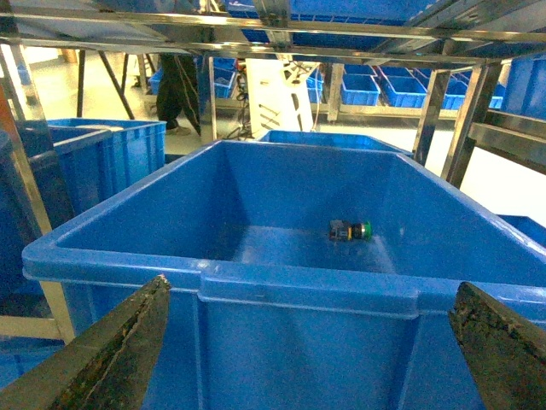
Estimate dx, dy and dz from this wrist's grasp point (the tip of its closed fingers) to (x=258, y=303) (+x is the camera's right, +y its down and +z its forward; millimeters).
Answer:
(-21, 28, 91)

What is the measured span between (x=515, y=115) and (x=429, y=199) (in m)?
0.590

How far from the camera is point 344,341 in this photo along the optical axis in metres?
0.215

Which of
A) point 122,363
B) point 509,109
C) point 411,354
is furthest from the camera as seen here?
point 509,109

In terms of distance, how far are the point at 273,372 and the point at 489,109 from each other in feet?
3.199

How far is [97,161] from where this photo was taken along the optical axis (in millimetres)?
660

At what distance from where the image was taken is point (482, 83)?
87.5 centimetres

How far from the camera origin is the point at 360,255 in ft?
1.983

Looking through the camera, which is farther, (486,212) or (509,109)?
(509,109)

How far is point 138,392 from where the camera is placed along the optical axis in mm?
84

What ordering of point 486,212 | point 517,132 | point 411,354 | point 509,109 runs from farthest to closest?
point 509,109 → point 517,132 → point 486,212 → point 411,354

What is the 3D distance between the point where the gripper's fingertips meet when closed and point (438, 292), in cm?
11.8

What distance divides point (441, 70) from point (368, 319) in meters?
0.923

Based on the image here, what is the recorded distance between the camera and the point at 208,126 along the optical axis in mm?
1010

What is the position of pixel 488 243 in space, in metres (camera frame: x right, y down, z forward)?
(0.184, 0.027, 0.301)

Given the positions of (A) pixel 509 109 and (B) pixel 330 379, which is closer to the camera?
(B) pixel 330 379

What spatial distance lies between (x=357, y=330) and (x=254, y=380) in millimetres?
81

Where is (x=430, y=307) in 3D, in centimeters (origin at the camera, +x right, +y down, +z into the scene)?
(8.2, 5.2, 18.7)

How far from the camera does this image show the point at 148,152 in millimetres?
944

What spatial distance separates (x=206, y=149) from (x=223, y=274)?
39.9 centimetres

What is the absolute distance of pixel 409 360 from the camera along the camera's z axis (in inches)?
8.29

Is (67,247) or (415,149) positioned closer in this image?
(67,247)

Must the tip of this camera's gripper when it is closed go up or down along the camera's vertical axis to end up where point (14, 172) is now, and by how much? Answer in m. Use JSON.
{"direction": "up", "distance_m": 0.062}

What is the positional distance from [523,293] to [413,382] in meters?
0.087

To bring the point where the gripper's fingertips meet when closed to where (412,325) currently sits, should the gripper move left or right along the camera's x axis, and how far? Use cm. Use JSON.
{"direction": "right", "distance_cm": 7.0}

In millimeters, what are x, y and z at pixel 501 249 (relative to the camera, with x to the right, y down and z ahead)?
(183, 30, 281)

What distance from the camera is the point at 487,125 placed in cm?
89.1
